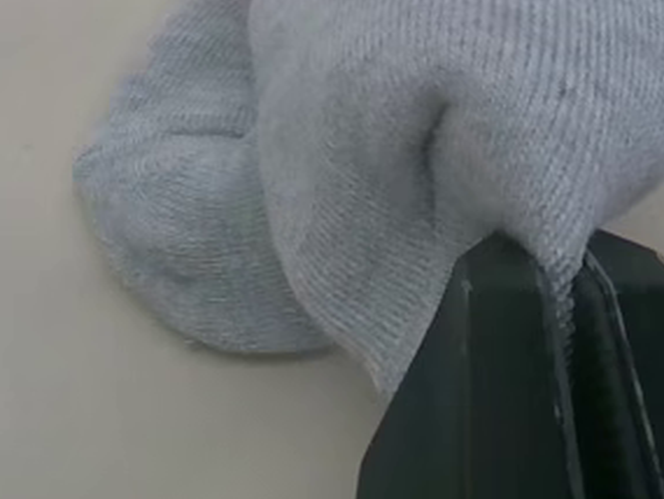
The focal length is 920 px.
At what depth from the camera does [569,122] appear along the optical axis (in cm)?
8.7

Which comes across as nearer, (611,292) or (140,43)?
(611,292)

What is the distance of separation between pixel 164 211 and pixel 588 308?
0.283ft

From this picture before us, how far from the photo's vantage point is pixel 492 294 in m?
0.07

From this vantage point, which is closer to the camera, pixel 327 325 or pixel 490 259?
pixel 490 259

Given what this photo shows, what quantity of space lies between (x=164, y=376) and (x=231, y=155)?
3.5cm

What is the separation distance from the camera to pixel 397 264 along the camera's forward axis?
0.11 m

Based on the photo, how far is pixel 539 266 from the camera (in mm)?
78

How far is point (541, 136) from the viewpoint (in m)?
0.09

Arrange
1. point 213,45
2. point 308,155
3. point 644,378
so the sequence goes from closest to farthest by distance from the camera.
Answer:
1. point 644,378
2. point 308,155
3. point 213,45

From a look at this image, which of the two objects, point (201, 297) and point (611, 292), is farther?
point (201, 297)

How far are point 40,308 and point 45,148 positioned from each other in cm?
2.9

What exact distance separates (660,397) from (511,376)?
1.1 cm

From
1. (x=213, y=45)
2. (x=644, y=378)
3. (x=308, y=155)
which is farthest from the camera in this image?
(x=213, y=45)

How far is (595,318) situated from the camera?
73 millimetres

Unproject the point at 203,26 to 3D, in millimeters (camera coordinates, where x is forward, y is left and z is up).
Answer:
(157, 22, 38)

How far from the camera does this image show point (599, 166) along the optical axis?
0.287ft

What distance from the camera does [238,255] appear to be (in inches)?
5.58

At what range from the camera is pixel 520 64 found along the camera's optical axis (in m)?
0.09

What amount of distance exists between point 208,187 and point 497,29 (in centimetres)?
6.5

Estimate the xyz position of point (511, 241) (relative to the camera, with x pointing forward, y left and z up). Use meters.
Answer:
(0.084, -0.017, 0.001)

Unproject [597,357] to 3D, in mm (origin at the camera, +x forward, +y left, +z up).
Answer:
(71, -21, -9)
